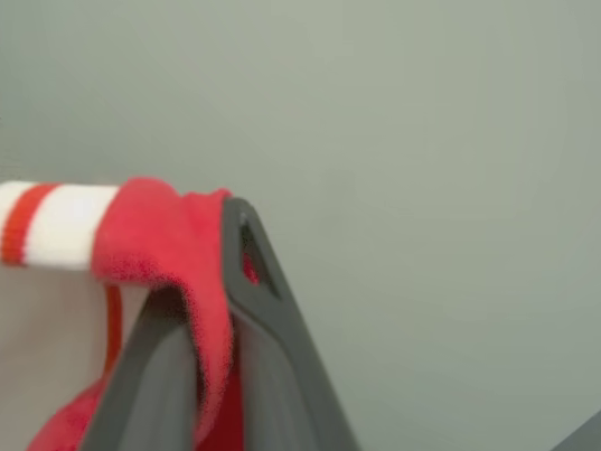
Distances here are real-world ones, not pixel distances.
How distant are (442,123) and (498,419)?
0.27m

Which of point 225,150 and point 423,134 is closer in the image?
point 423,134

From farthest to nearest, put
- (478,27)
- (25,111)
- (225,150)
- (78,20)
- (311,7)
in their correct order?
(25,111), (78,20), (225,150), (311,7), (478,27)

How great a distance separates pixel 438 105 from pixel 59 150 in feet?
1.89

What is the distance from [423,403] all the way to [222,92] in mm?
389

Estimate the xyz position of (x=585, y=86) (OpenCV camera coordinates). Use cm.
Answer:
(21.5, -10.7, 45.4)

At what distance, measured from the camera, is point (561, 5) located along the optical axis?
447mm

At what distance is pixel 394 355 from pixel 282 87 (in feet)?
0.97

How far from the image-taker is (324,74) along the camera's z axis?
0.56 meters

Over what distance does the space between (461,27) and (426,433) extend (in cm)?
39.0

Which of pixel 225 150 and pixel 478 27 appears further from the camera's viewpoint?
pixel 225 150

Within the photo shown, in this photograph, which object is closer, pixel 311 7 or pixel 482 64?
pixel 482 64

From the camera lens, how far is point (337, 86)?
0.56 metres

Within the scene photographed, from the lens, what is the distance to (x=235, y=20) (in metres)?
0.59

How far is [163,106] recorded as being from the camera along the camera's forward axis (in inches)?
26.64

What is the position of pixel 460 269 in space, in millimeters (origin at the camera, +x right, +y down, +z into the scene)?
(142, 38, 540)

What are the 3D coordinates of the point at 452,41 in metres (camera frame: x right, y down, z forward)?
(0.130, -0.158, 0.492)

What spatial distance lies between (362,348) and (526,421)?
15.6 cm

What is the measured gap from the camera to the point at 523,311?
20.56 inches

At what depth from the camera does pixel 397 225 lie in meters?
0.56

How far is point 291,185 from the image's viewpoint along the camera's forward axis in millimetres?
609

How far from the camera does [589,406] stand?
1.691 ft

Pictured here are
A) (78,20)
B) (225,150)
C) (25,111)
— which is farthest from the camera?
(25,111)
